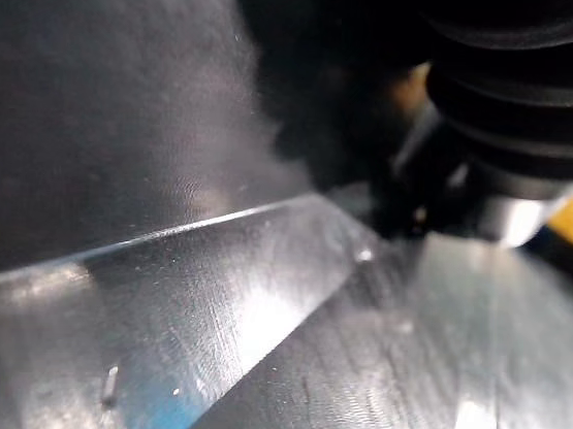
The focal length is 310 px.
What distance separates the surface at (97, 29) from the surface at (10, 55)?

Around 12 millimetres, point to point.

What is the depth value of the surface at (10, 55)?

43 millimetres from the camera.

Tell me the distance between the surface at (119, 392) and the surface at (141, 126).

The distance is about 44 millimetres.

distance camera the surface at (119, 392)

Somewhere near 46 millimetres.

